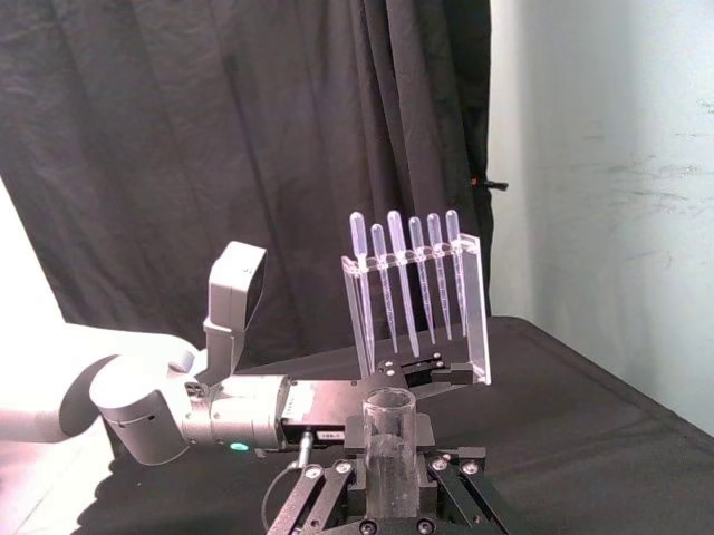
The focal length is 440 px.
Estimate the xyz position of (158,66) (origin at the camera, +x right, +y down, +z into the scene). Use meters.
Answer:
(-0.492, -0.506, 1.057)

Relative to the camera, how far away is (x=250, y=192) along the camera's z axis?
1.136m

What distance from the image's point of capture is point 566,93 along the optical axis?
3.015ft

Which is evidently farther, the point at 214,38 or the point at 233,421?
the point at 214,38

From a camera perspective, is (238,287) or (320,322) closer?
(238,287)

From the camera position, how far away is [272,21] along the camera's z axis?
1033 mm

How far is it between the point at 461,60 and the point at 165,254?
2.914 feet

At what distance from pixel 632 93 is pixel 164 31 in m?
1.015

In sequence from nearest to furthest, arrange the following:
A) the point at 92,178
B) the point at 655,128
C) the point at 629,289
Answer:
the point at 655,128, the point at 629,289, the point at 92,178

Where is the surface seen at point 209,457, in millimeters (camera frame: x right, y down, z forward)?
(-177, 213, 508)

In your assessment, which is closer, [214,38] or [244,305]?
[244,305]

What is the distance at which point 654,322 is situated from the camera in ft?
2.636

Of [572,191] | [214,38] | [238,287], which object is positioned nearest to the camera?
[238,287]

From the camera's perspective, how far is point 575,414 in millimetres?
471

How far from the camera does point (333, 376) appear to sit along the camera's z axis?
64.4 centimetres

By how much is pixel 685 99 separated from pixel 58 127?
4.355 ft

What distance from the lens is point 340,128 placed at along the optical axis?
1067 millimetres

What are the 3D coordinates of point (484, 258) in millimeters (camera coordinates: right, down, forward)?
(320, -43, 1143)

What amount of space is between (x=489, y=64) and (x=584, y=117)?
0.276 meters

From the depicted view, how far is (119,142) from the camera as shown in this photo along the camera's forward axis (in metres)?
1.102

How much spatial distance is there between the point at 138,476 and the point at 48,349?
20.7cm

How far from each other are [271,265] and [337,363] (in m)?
0.570

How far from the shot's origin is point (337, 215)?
114.7 centimetres
